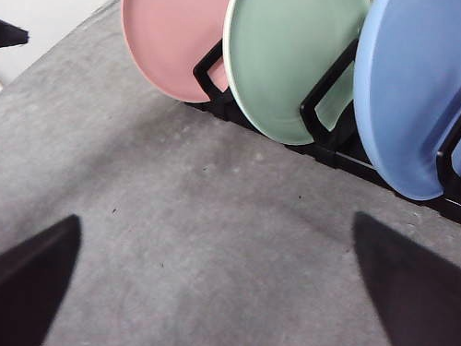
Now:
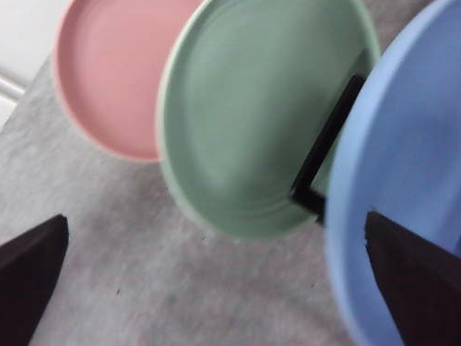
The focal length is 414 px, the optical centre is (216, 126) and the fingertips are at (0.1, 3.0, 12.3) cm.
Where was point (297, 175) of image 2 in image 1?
[308, 95]
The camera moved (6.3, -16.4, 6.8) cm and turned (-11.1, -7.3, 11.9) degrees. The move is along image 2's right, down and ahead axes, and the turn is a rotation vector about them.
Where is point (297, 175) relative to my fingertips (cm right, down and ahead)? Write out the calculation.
Match in image 1: (308, 95)
Lens distortion: small
With the camera's turn undone = (308, 95) rotated by (11.1, 7.3, -11.9) degrees = (352, -16)
Parallax in y = -16 - 175 = -191 px
Pixels from centre = -16 - 126 = -142 px
Depth = (focal length · move down - pixels from centre · move ahead) / parallax = (414 · (-16.4) - (-142) · 6.8) / (-191) = (-6789.6 - (-965.6)) / (-191) = -5824 / (-191) = 30.5 cm
Right of the camera = (x - centre x) · depth / focal length = (297 - 216) · 30.5 / 414 = 6.0 cm
Down from the camera = (y - centre y) · depth / focal length = (175 - 126) · 30.5 / 414 = 3.6 cm
Offset = (right, down, depth) - fingertips = (6.0, 3.6, 30.5) - (0.1, 3.0, 12.3) = (5.9, 0.6, 18.2) cm
Between the fingers? no
